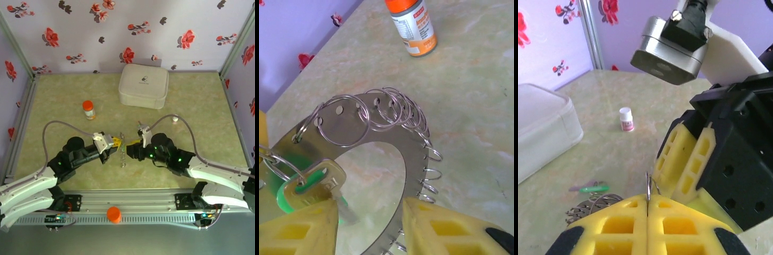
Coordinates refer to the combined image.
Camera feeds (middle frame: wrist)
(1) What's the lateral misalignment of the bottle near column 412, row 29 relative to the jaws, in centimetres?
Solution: For the bottle near column 412, row 29: 7.0 cm to the right.
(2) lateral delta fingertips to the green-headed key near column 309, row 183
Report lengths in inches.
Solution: 1.1 in to the left, roughly.
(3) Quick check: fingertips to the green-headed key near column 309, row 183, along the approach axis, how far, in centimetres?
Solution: 0.9 cm from the fingertips.
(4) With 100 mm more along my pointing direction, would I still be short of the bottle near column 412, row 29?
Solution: Yes.
